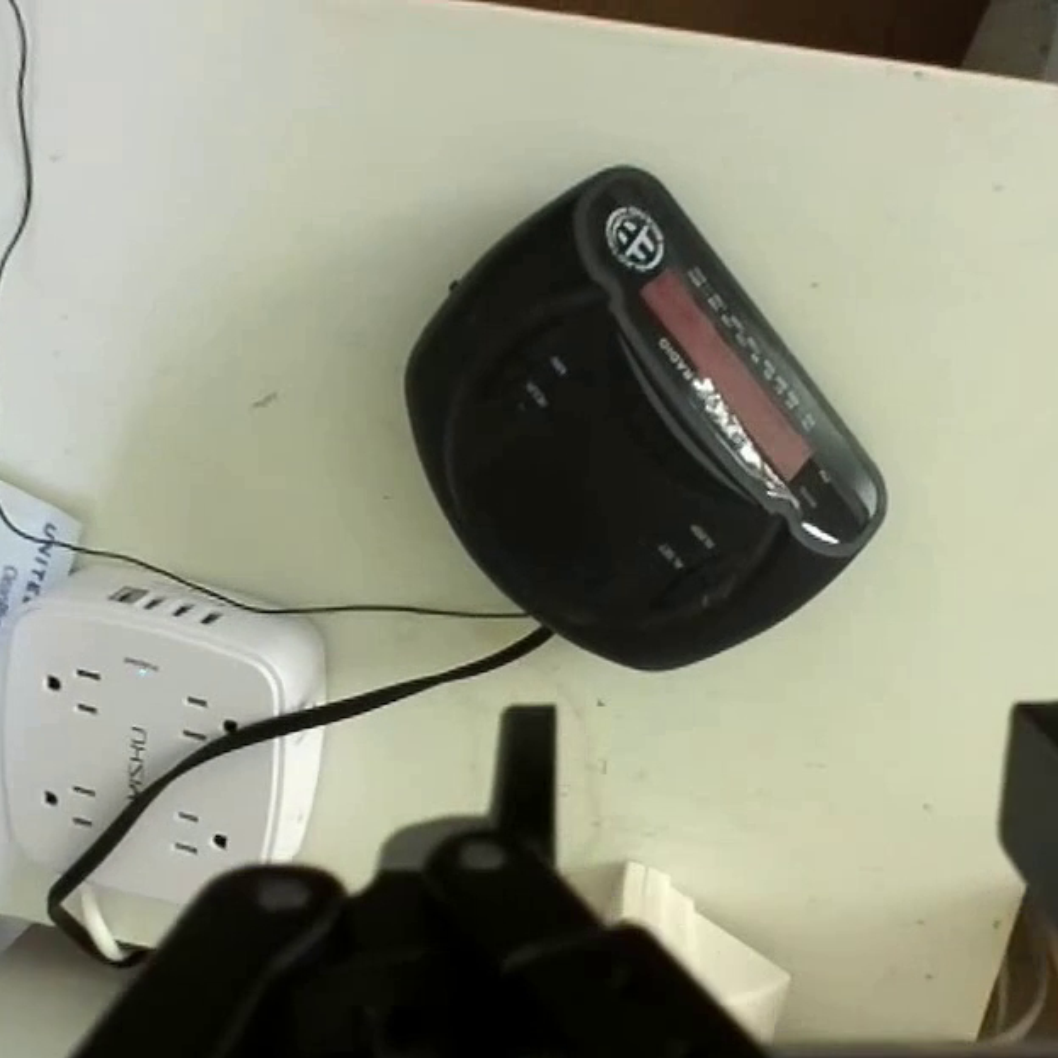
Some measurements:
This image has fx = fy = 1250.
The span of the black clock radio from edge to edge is 11 centimeters.
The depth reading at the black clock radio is 34 centimeters.
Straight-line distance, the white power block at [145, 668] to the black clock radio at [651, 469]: 18 centimeters.
